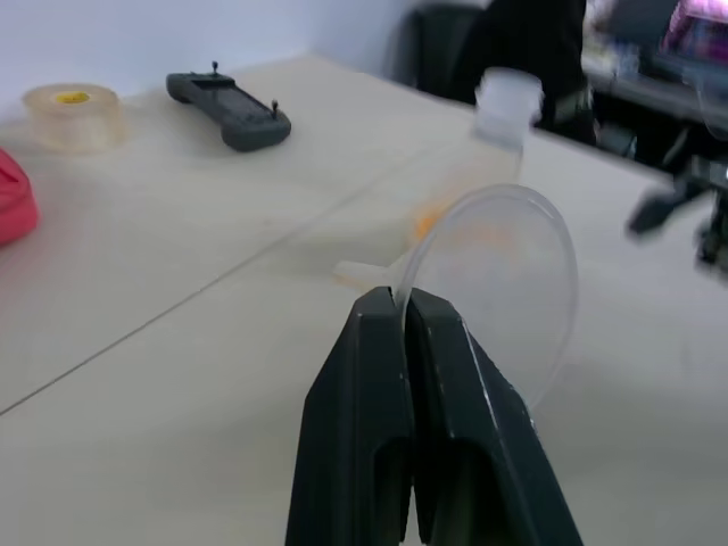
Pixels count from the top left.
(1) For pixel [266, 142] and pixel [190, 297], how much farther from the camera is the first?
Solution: about 19.4 cm
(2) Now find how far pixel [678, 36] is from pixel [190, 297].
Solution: about 122.7 cm
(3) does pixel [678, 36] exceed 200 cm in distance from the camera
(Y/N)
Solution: N
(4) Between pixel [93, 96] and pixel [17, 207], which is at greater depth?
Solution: pixel [93, 96]
